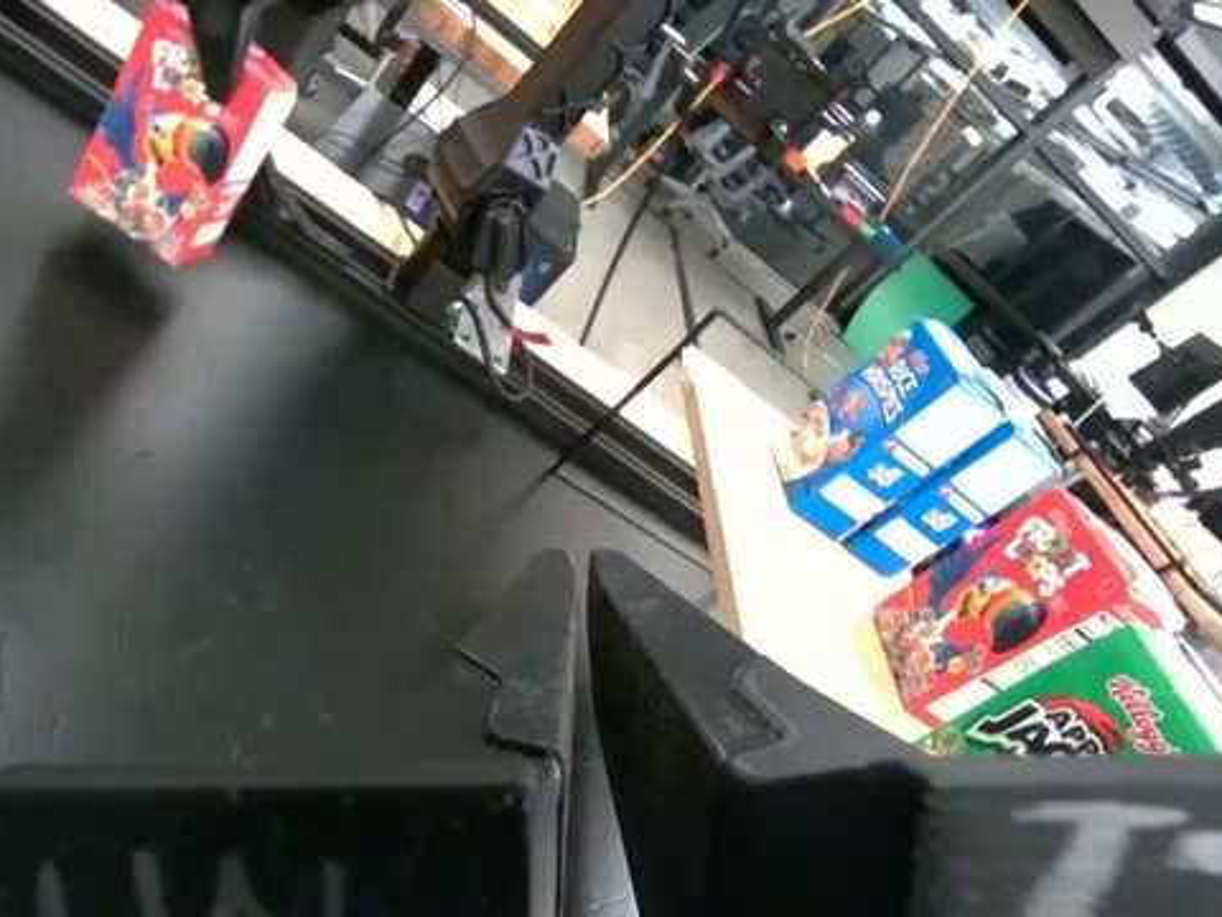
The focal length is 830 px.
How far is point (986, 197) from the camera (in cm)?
428.2
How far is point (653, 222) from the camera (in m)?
4.289
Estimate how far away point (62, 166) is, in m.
0.519
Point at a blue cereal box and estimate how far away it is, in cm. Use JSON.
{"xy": [910, 408], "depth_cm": 46.0}
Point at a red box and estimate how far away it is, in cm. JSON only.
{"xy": [179, 149], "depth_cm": 45.3}
